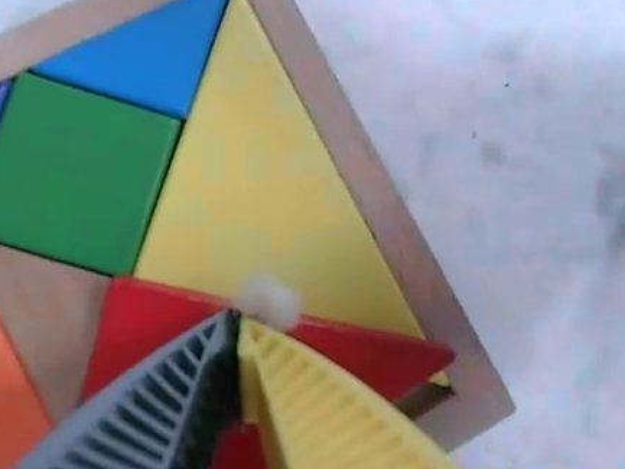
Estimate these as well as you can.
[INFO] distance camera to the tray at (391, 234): 6 inches.
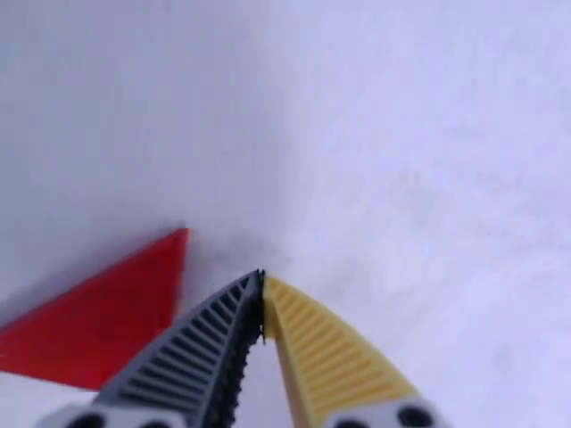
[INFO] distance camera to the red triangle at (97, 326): 5 inches.
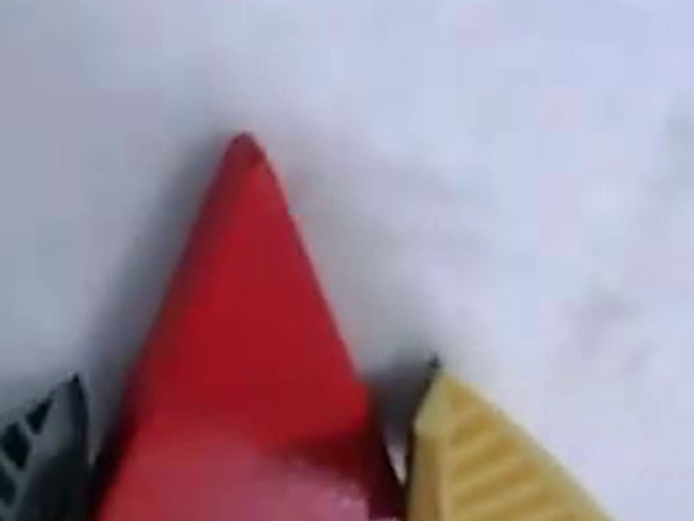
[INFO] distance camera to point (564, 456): 5 inches.
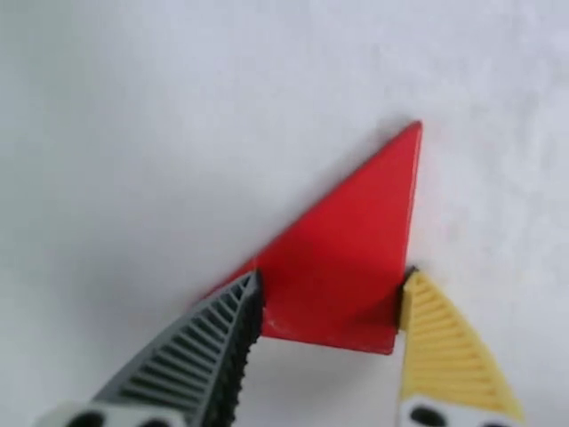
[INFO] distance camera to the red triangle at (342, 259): 5 inches.
